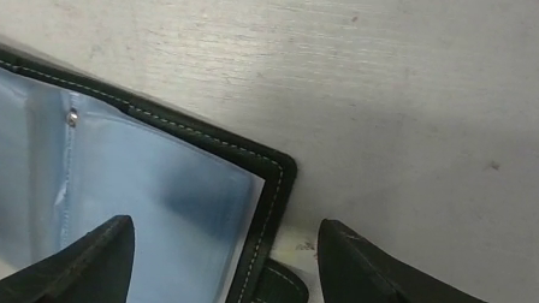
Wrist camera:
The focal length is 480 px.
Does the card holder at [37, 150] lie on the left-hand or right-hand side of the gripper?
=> Left.
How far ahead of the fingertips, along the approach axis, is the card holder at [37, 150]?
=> About 3.0 cm.
